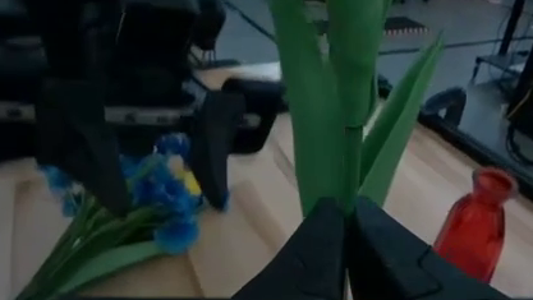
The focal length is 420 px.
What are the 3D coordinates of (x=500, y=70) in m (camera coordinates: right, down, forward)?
(1.648, -0.558, 2.757)

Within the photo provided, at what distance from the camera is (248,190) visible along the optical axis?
463 millimetres

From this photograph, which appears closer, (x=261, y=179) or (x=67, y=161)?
(x=67, y=161)

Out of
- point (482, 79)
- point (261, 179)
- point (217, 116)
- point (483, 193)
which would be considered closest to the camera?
point (217, 116)

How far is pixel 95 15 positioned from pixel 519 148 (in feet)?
7.537

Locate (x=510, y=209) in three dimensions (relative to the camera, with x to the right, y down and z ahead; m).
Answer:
(0.280, 0.069, 0.450)

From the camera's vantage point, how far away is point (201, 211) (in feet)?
1.415

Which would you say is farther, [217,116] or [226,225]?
[226,225]

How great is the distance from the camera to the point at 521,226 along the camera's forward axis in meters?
0.428

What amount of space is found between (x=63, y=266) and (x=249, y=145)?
0.165 meters

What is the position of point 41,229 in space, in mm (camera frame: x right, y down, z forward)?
(-208, 73, 407)

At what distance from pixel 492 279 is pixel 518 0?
3108mm

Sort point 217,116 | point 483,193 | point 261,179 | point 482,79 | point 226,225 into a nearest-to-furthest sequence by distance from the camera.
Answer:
point 217,116, point 483,193, point 226,225, point 261,179, point 482,79

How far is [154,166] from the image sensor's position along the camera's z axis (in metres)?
0.364

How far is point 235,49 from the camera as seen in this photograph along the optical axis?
3.116m

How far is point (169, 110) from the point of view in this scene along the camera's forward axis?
0.275 meters

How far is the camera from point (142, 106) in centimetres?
27.0

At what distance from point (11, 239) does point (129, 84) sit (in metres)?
0.227

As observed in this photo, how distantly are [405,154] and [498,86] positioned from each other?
2.665 meters

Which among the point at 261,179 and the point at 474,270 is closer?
the point at 474,270

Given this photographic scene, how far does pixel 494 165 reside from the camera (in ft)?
1.657

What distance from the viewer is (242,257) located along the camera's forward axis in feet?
1.259

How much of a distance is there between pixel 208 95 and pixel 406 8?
14.723ft
